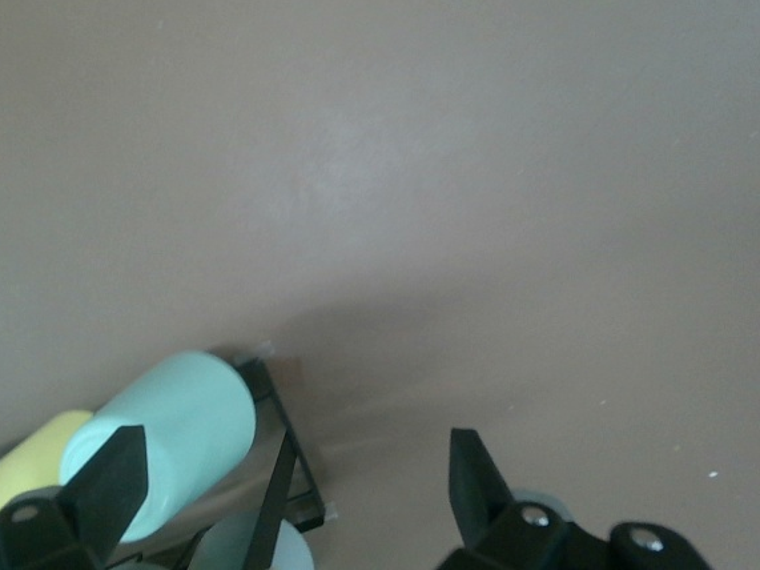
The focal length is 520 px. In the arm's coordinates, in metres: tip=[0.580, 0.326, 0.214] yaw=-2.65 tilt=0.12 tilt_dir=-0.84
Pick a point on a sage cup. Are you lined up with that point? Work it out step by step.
Sage cup: at (175, 444)
Where the gripper would land: (328, 332)
Gap right in the image ≈ -0.067 m
Gap up in the image ≈ -0.030 m
Image right, in the arm's axes = (cos(yaw), sin(yaw)) = (cos(-2.65), sin(-2.65)) = (-0.882, -0.472)
Image up, in the arm's axes = (-sin(yaw), cos(yaw)) = (0.472, -0.882)
Move = gap right × image right + gap up × image up = -0.067 × (-0.882, -0.472) + (-0.030) × (0.472, -0.882) = (0.045, 0.058) m
New position = tip + move = (0.580, 0.326) + (0.045, 0.058) = (0.625, 0.384) m
Distance to move = √(0.045² + 0.058²) = 0.073 m
Lined up (within 0.02 m)? 0.073 ≥ 0.02, so no
